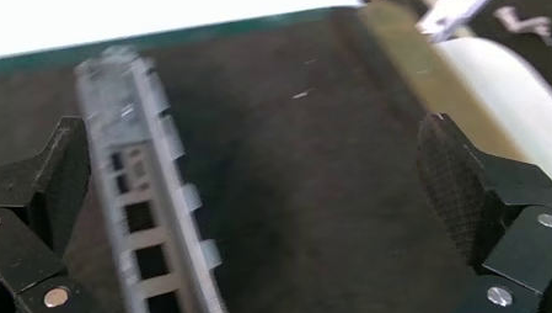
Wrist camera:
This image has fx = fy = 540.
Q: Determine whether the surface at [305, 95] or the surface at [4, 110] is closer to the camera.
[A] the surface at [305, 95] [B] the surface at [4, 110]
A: B
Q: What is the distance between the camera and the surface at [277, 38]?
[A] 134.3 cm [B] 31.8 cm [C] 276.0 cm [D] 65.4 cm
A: B
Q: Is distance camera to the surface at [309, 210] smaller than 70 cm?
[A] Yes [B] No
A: A
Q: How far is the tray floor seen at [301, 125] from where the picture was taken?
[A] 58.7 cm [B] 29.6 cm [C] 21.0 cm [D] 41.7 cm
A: B
